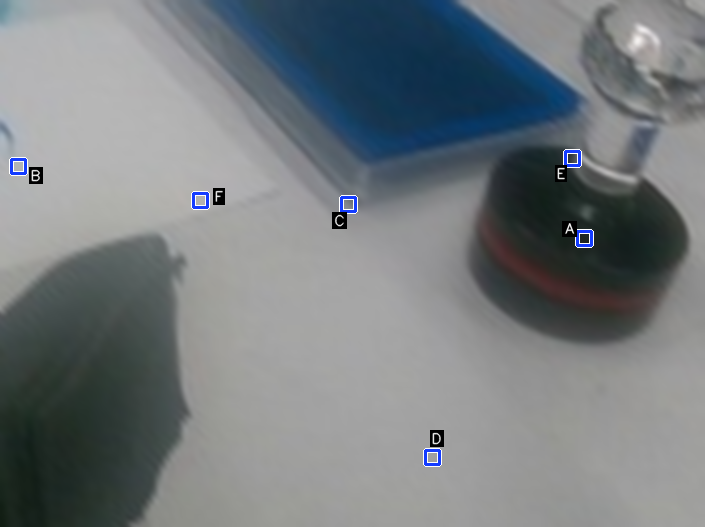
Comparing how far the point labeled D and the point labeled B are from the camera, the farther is the point labeled B.
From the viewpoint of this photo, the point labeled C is 249 millimeters away.
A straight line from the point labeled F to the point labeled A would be 98 millimeters long.
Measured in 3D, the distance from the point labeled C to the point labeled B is 84 millimeters.
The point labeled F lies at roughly 241 millimeters from the camera.
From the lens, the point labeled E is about 227 millimeters away.
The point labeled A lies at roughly 211 millimeters from the camera.
